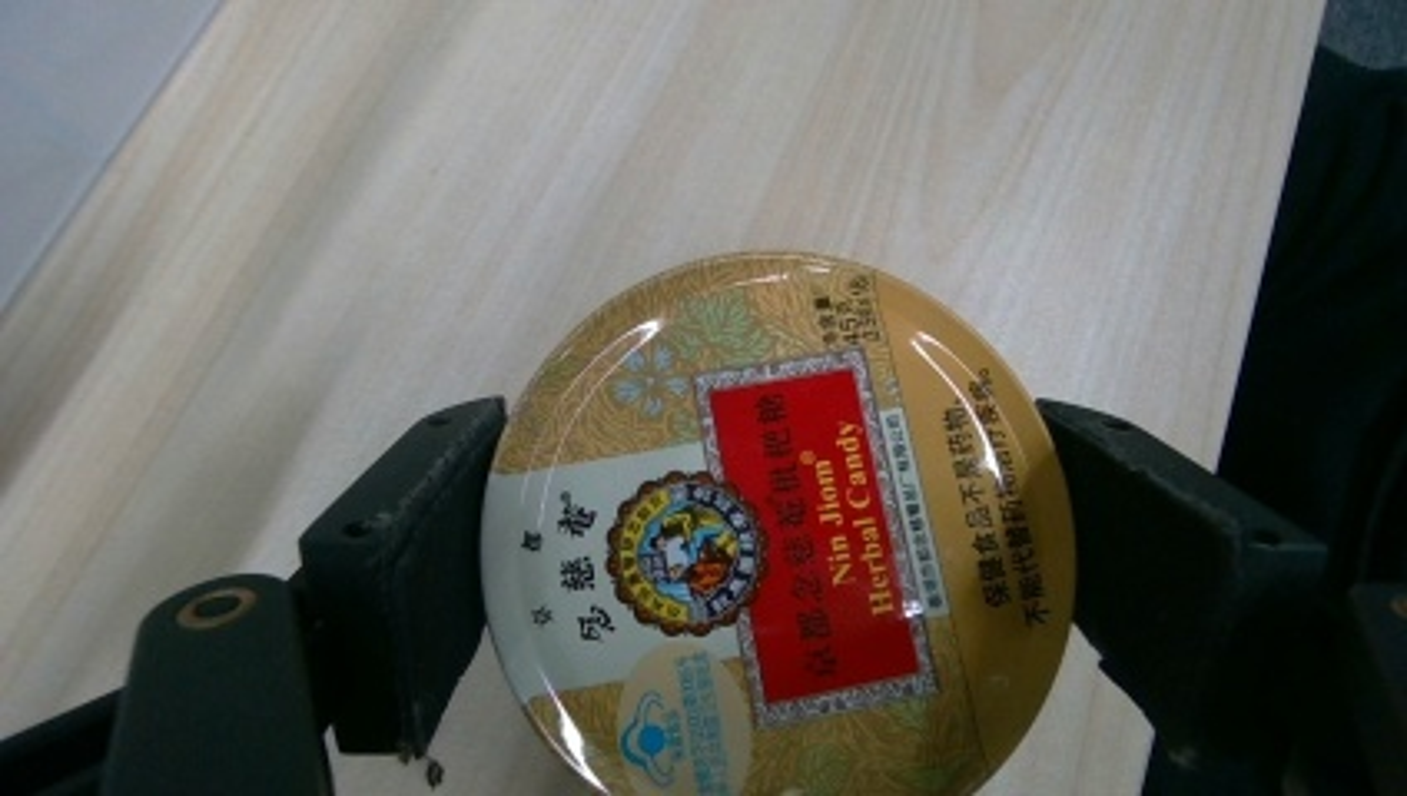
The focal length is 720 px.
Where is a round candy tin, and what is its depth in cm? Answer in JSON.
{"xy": [778, 542], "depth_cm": 7.9}
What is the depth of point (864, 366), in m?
0.081
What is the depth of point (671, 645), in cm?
7.7
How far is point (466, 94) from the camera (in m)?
0.152
